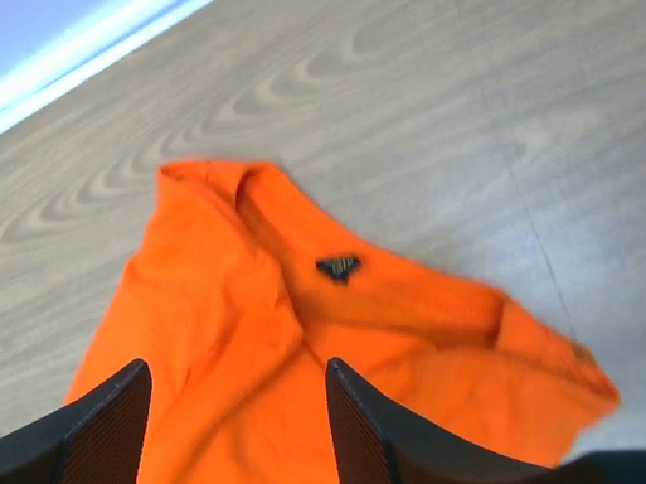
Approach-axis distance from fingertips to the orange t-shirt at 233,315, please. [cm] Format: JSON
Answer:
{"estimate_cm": 7.3}
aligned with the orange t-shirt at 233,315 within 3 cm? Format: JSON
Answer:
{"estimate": false}
